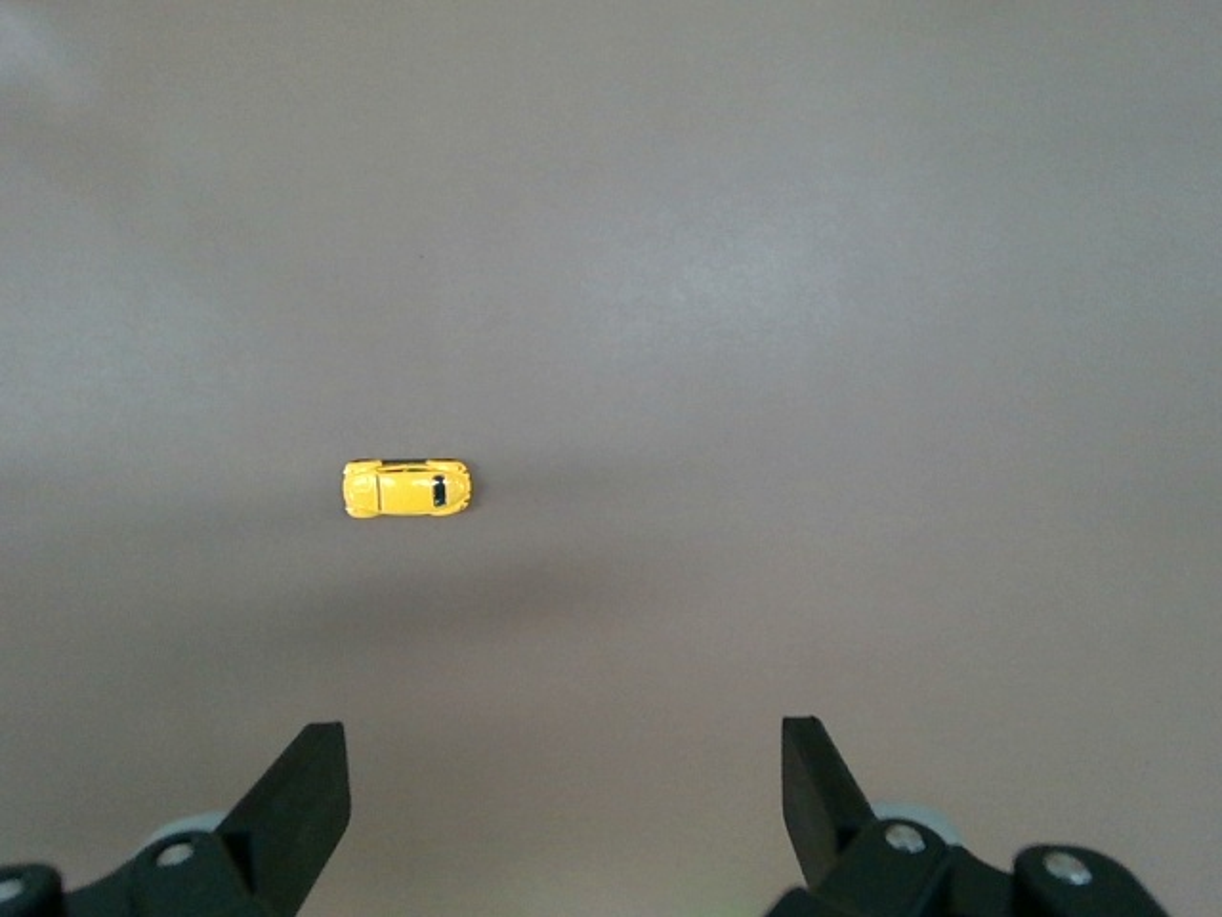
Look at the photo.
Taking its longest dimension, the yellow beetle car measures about 10 cm.
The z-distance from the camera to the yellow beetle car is 60 cm.
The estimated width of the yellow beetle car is 5 cm.
